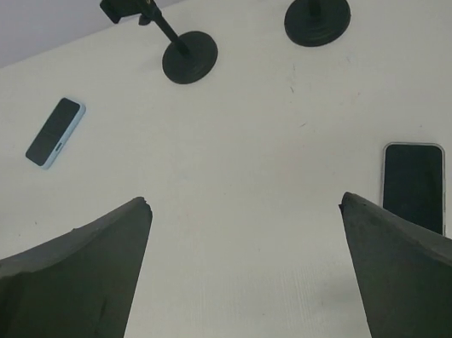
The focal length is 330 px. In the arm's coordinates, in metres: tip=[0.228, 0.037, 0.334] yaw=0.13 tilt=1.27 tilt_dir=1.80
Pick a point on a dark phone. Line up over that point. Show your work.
Dark phone: at (413, 184)
Going straight down, the gripper lands at: (323, 259)
Offset right in the image ≈ 0.123 m
Offset up in the image ≈ 0.091 m
Image right, in the arm's axes = (cos(yaw), sin(yaw)) = (cos(0.13), sin(0.13)) = (0.992, 0.130)
Image up, in the arm's axes = (-sin(yaw), cos(yaw)) = (-0.130, 0.992)
Move = offset right * image right + offset up * image up = 0.123 * (0.992, 0.130) + 0.091 * (-0.130, 0.992) = (0.110, 0.106) m
Goal = tip + move = (0.228, 0.037) + (0.110, 0.106) = (0.338, 0.143) m
Distance to move = sqrt(0.110^2 + 0.106^2) = 0.153 m
Lined up before moving (within 0.02 m)? 0.153 >= 0.02, so no
